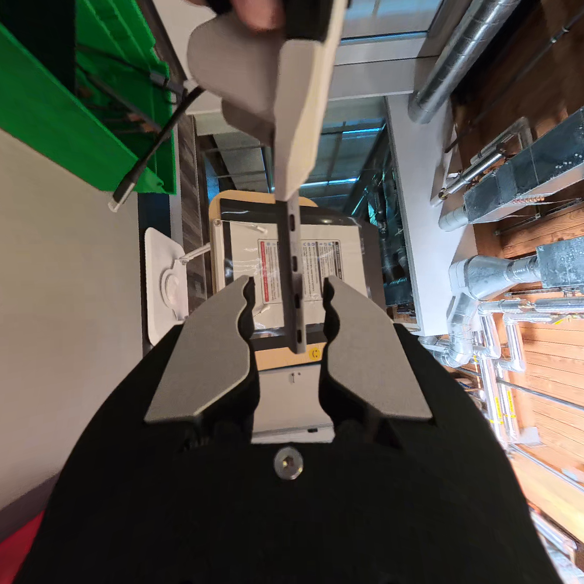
Can you tell how far the spot at 170,228 is from the camera (centimetres)? Reply in plain English.
Approximately 55.4 cm.
how much further is the spot at 476,386 than the spot at 268,196 from the cam
I need it in centimetres. Reply in plain English.
Estimated 287.3 cm.
Is the camera closer to the spot at 310,49 than to the spot at 213,449?
nope
Give me the range from the camera to the spot at 121,19. I need it in centimetres. Reply in plain English.
About 31.0 cm from the camera.
